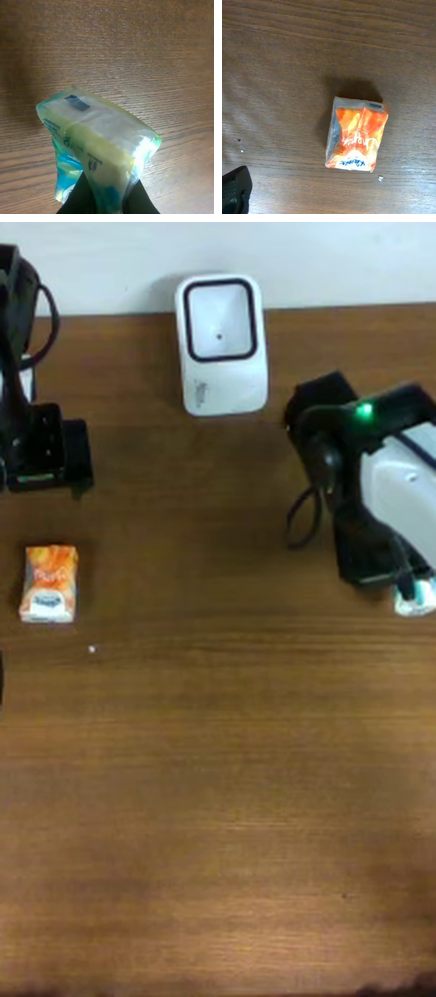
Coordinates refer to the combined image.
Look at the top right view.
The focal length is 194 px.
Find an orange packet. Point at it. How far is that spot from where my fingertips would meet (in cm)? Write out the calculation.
Where the fingertips would meet: pixel (345, 175), depth ≈ 9.5 cm
Orange packet: pixel (355, 142), depth ≈ 18.6 cm
Ahead = object depth - fingertip depth = 18.6 - 9.5 = 9.1 cm
Right of the fingertips ≈ 0.9 cm
Down from the fingertips ≈ 0.0 cm
Straight-line distance = √(ahead² + right² + down²) = √(9.1² + 0.9² + 0.0²) = 9.1 cm
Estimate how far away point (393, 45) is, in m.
0.174
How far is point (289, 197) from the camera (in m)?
0.263
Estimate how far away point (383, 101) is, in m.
0.198
